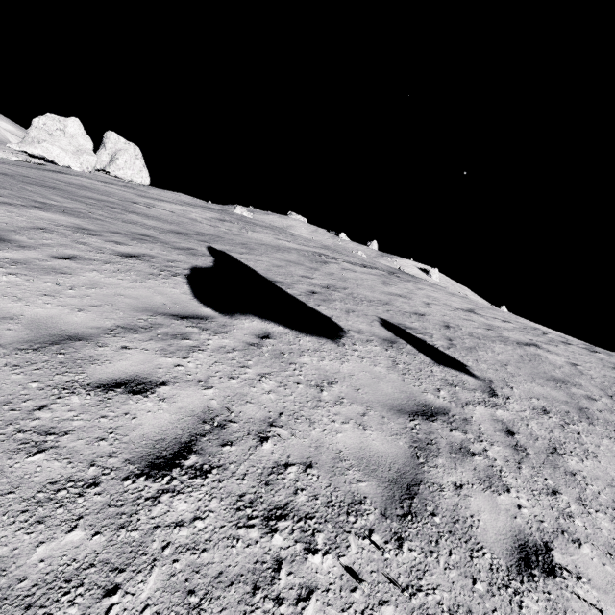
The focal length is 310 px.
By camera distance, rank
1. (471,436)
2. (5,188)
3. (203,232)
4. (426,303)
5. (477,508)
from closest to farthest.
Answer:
(477,508) → (471,436) → (5,188) → (426,303) → (203,232)

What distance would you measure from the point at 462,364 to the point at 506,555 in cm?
480

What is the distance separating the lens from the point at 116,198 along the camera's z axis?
47.6ft

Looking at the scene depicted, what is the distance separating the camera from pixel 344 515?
256 centimetres

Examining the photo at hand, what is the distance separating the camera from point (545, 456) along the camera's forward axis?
4.37m

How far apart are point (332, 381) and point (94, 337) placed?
3167 mm

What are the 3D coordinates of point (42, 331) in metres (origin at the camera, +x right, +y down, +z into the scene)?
(-3.11, 0.28, 3.61)

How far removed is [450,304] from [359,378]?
10989mm

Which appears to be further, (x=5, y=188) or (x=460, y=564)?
(x=5, y=188)

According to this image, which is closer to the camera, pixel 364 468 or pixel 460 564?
pixel 460 564

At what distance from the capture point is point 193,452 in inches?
106

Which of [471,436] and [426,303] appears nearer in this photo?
[471,436]

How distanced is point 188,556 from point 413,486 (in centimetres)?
216

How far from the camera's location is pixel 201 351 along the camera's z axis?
13.9ft

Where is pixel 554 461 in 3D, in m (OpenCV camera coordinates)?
(3.48, 2.17, 4.32)

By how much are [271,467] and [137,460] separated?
1.11 meters

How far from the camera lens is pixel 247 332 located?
5195 mm

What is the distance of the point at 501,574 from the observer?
2494 millimetres

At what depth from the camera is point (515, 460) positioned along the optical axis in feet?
13.3

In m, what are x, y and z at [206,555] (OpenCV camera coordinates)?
(-0.66, 1.61, 2.00)

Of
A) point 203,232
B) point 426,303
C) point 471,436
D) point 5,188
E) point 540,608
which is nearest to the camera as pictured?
point 540,608

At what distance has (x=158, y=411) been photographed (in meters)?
3.00

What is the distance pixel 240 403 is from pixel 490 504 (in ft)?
9.30
